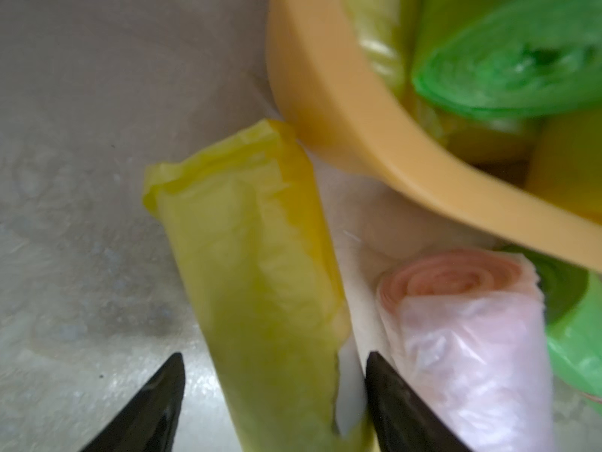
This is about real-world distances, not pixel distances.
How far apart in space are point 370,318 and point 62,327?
12.9 cm

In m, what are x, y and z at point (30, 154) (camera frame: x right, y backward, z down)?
(-0.094, -0.078, -0.023)

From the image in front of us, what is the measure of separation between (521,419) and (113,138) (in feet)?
0.544

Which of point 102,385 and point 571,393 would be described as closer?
point 102,385

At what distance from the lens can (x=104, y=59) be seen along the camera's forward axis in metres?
0.081

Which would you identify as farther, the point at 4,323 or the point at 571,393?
the point at 571,393

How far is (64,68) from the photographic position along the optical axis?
78 millimetres

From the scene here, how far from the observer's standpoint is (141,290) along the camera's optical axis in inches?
3.71

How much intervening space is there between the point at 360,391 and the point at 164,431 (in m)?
0.062

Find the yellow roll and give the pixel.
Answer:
(260, 273)

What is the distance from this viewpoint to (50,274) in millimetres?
84

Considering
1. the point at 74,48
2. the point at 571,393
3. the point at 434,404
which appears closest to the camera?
the point at 74,48

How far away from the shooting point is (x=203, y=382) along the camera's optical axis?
10.7 centimetres

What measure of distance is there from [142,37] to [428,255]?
15.0 cm

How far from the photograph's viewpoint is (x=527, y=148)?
74 mm

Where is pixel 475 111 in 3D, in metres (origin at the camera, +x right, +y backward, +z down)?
(0.043, -0.067, -0.027)

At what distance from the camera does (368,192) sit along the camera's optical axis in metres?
0.118

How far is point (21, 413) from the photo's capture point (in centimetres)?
8.7
